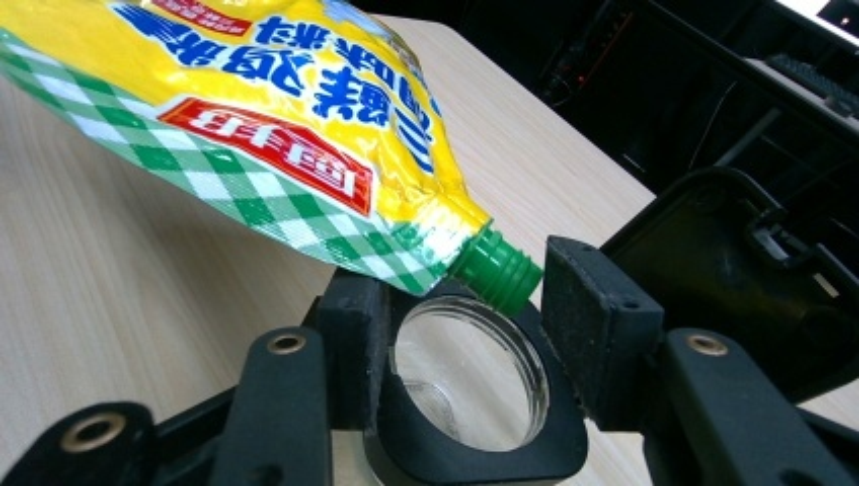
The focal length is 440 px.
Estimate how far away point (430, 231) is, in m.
0.094
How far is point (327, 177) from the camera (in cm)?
8.8
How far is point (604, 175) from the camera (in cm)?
51.4
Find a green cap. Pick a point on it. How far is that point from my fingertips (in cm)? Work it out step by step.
Where the fingertips would meet: at (463, 268), depth: about 11.2 cm
Green cap: at (497, 270), depth: about 9.6 cm
Ahead = object depth - fingertip depth = 9.6 - 11.2 = -1.6 cm
Right of the fingertips: about 0.6 cm
Down from the fingertips: about -0.1 cm
Total distance = sqrt(ahead^2 + right^2 + down^2) = sqrt((-1.6)^2 + 0.6^2 + (-0.1)^2) = 1.7 cm
